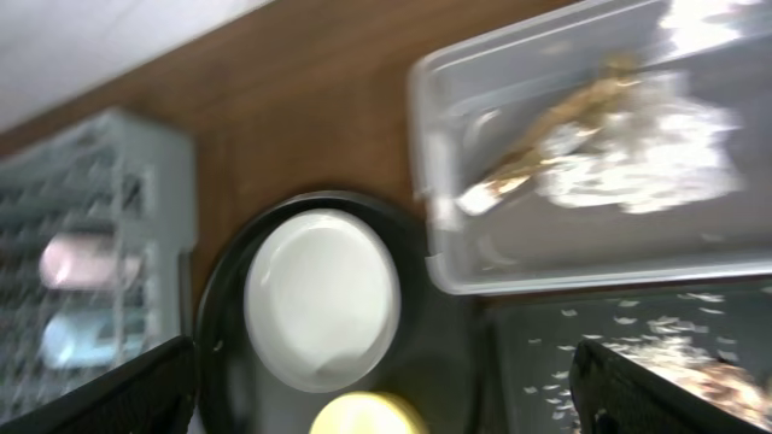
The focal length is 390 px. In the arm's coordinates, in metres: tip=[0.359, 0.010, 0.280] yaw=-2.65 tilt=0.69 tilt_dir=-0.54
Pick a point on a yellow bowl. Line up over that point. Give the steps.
Yellow bowl: at (363, 411)
Spot straight below the gripper: (507, 297)
Error right in the picture ~ -0.128 m
Error up in the picture ~ -0.106 m
Picture right, in the arm's axes = (cos(yaw), sin(yaw)) = (cos(-2.65), sin(-2.65)) = (-0.882, -0.472)
Picture up, in the arm's axes = (-sin(yaw), cos(yaw)) = (0.472, -0.882)
Move = error right * picture right + error up * picture up = -0.128 * (-0.882, -0.472) + (-0.106) * (0.472, -0.882) = (0.063, 0.154) m
Goal = tip + move = (0.359, 0.010) + (0.063, 0.154) = (0.422, 0.164) m
Distance to move = sqrt(0.063**2 + 0.154**2) = 0.166 m
Already lined up (within 0.02 m)? 0.166 >= 0.02, so no
